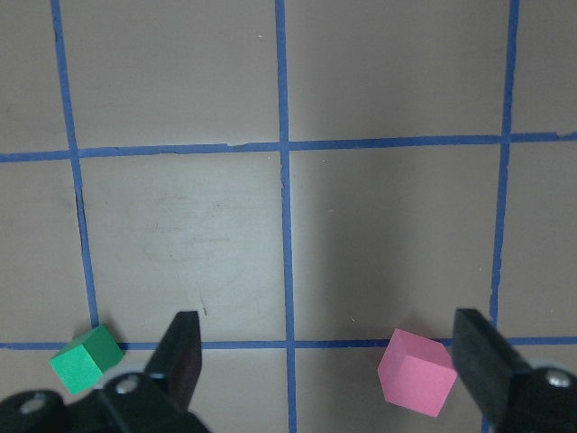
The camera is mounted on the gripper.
Operator: Which way, left or right in the camera view, would the pink cube seen at 417,374 need to slide to close the horizontal gap with the green cube seen at 81,363?
Robot: left
Operator: If a robot asked for the rightmost of the pink cube seen at 417,374 and the green cube seen at 81,363 picked the pink cube seen at 417,374, did it make a mistake?
Robot: no
